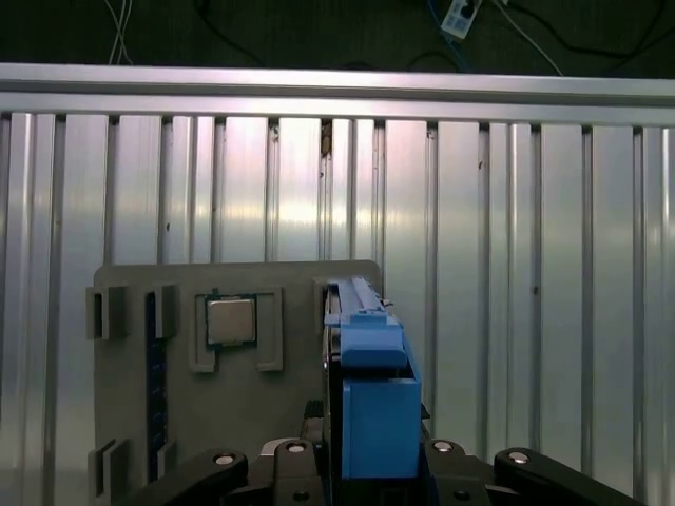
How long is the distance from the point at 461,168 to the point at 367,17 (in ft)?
3.432

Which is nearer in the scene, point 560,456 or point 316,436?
point 316,436

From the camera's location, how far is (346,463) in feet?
0.368

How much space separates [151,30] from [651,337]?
1.337 meters

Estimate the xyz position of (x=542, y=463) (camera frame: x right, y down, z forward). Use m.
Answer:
(0.054, 0.053, 0.107)

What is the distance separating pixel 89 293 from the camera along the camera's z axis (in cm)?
27.8

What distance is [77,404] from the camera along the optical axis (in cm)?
30.5

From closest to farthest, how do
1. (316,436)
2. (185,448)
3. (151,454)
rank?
(316,436) → (151,454) → (185,448)

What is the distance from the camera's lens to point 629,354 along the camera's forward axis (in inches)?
12.40

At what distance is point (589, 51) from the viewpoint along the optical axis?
3.925 ft

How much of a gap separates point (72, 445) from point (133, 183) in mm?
198

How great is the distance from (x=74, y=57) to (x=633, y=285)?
141.0 cm

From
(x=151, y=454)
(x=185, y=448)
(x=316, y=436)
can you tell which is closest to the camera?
(x=316, y=436)

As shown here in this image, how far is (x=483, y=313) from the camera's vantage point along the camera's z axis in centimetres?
31.5

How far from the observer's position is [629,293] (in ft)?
1.038

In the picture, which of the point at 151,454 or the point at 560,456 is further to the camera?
the point at 560,456

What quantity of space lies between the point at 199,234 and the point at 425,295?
0.175 m

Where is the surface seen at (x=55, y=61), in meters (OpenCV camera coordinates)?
(-0.788, -0.553, 1.166)

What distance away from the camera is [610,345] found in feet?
1.033

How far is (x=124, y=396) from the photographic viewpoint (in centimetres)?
29.8

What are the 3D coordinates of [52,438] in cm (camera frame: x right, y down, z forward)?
(-20.9, 13.3, 30.6)

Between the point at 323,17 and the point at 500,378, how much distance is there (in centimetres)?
115.7

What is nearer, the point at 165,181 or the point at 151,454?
the point at 151,454
